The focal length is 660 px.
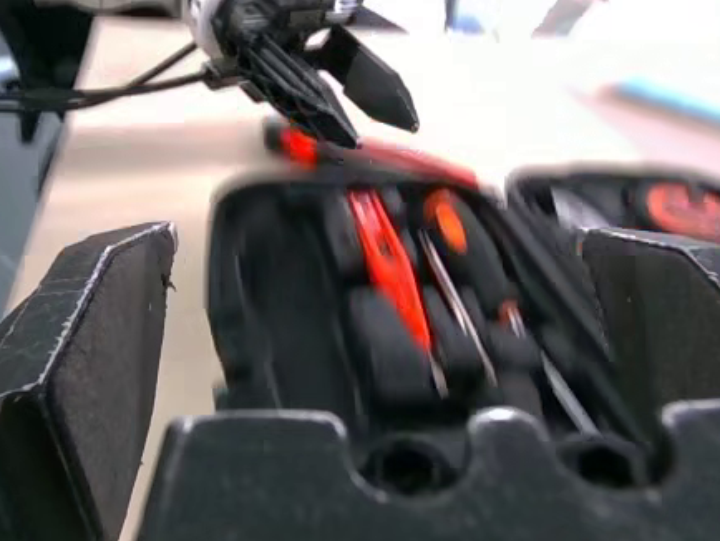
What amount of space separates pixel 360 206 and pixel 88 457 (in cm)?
24.6

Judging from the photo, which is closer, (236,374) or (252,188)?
(236,374)

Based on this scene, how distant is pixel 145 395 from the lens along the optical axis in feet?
0.28

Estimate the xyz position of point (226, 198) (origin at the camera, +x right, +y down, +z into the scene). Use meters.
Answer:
(-0.060, -0.033, 0.290)

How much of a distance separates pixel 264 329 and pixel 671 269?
0.18 metres

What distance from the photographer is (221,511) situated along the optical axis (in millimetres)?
45

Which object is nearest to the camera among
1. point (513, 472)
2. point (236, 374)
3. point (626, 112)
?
point (513, 472)

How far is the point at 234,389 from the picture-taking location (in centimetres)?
20.6

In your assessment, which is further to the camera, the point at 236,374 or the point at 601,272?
the point at 236,374

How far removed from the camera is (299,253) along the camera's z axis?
0.30 metres

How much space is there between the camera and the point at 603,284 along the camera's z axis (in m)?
0.10

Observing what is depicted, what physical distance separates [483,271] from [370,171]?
3.24 inches

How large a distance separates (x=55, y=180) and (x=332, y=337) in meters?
0.19

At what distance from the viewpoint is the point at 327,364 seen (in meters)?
0.24

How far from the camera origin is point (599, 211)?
338 mm

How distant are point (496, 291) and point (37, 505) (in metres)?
0.23

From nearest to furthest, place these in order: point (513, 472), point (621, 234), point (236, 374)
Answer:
point (513, 472) → point (621, 234) → point (236, 374)

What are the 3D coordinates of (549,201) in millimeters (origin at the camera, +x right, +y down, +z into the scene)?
(98, -36, 339)

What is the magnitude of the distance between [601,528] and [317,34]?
322 millimetres

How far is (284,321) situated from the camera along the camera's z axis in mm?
258

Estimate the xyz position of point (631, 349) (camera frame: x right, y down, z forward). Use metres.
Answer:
(0.037, 0.011, 0.091)

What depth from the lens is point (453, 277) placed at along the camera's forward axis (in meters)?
0.28

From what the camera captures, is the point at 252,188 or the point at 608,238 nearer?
the point at 608,238
